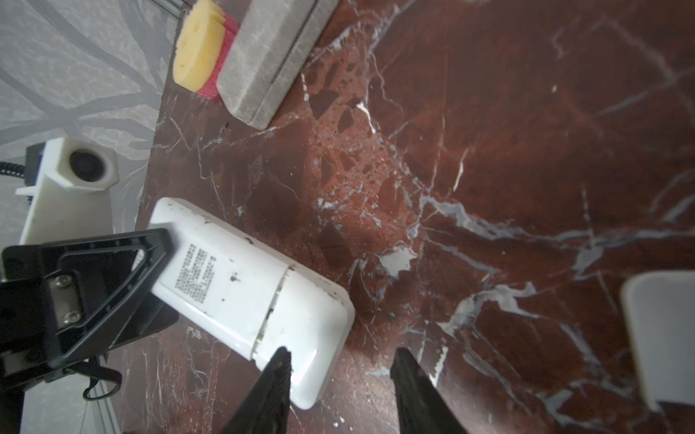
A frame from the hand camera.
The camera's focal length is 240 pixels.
what is distance of the surface at column 511, row 276 to the camera About 0.104 m
How distant is the surface at column 439, row 261 from the surface at column 511, row 276? About 0.030 m
Estimate depth: the surface at column 584, row 201. About 0.094 m
Need the camera-distance difference: the surface at column 202, row 418 minus the surface at column 495, row 264. About 0.129 m
